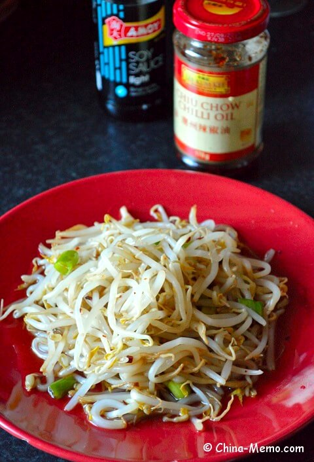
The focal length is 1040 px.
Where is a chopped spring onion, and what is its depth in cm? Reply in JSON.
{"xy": [61, 387], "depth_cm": 60.6}
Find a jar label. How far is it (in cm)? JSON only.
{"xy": [218, 112], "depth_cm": 71.2}
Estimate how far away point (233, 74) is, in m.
0.695
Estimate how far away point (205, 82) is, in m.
0.701
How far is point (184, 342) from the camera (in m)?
0.608
